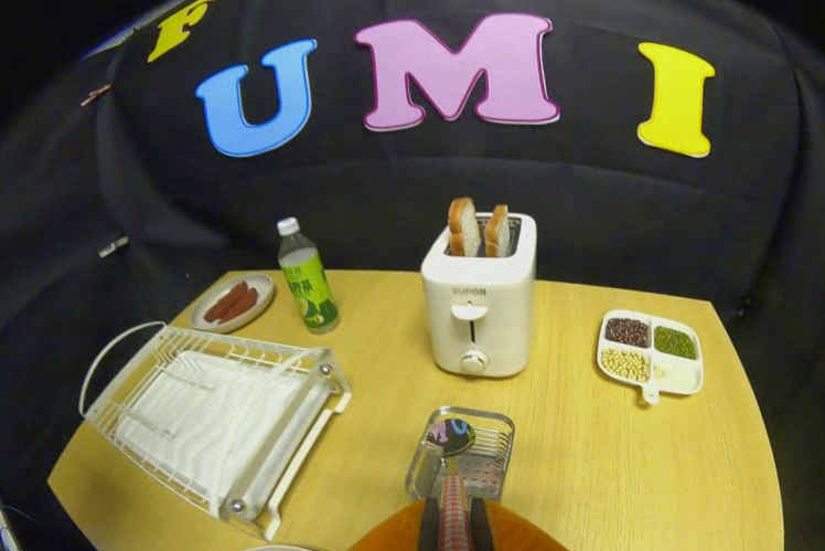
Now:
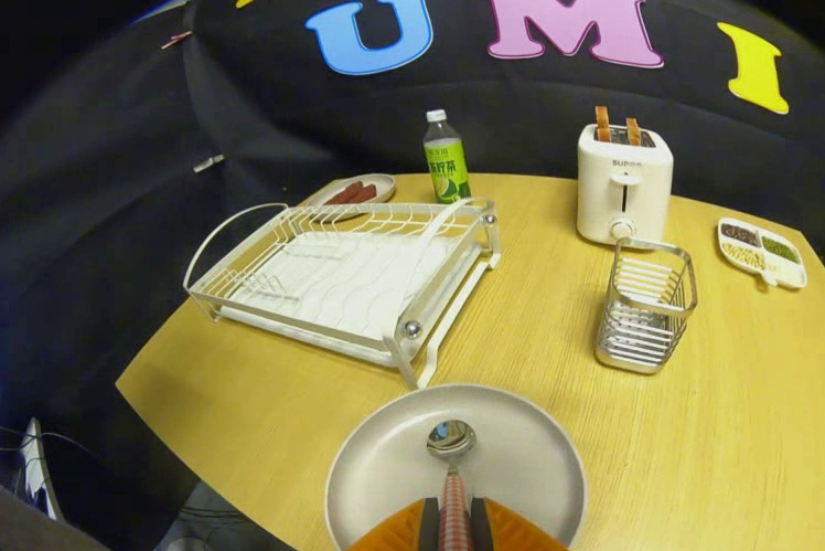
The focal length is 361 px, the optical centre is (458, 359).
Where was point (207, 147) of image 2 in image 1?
[113, 228]
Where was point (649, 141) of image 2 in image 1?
[511, 243]
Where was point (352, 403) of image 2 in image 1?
[218, 541]
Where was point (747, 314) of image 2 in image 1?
[616, 441]
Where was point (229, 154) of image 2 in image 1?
[133, 235]
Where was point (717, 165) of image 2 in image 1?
[614, 236]
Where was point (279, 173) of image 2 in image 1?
[180, 258]
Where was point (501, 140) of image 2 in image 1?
[377, 230]
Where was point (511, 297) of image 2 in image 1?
[352, 445]
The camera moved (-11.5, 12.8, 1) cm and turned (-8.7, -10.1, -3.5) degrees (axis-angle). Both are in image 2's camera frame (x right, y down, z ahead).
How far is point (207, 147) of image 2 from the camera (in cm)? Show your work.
Same point in image 1: (113, 228)
Lens distortion: too large to triangulate
Depth by eye ≈ 69.4 cm
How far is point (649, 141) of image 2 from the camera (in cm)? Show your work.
Same point in image 1: (511, 243)
Lens distortion: too large to triangulate
Depth by eye ≈ 35.9 cm
